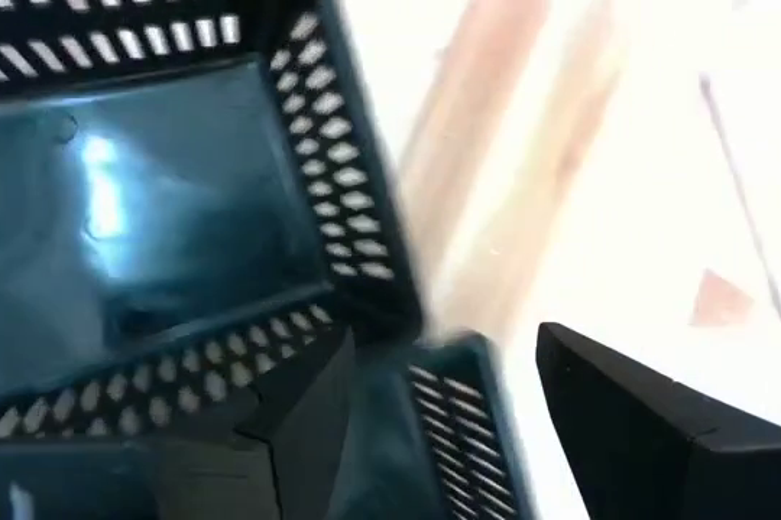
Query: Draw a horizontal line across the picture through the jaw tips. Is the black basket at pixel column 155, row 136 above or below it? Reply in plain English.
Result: The black basket at pixel column 155, row 136 appears above the jaw tips in the picture.
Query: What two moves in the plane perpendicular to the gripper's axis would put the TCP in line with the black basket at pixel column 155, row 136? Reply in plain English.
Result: The alignment correction needed for the black basket at pixel column 155, row 136 in the tool frame is 9.4 cm to the left and 4.2 cm up.
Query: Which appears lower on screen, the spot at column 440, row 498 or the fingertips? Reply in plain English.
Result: The spot at column 440, row 498 is lower in the image.
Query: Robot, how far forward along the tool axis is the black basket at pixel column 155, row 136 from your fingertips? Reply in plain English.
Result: The approach depth from the fingertips to the black basket at pixel column 155, row 136 is about 6.7 cm.
